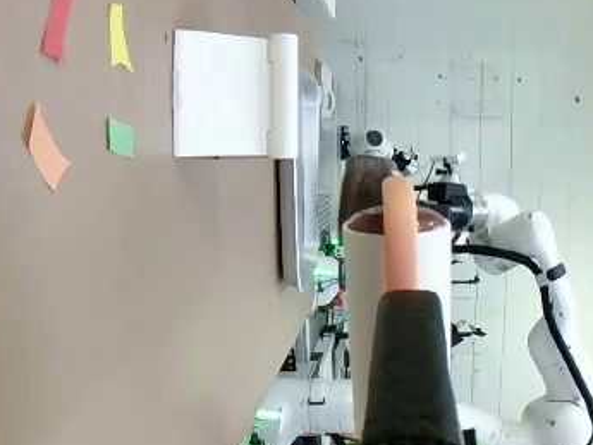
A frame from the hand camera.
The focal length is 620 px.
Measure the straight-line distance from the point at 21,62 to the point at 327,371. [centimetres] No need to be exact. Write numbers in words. two hundred forty centimetres
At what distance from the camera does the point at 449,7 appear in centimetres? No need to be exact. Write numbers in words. three hundred eighty-two centimetres
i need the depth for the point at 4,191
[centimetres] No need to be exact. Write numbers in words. twenty-seven centimetres
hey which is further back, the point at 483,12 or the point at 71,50 the point at 483,12
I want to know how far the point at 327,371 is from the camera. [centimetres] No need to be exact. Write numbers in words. two hundred fifty-six centimetres
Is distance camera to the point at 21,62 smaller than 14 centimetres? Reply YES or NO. NO
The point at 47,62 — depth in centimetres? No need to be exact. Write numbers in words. thirty centimetres
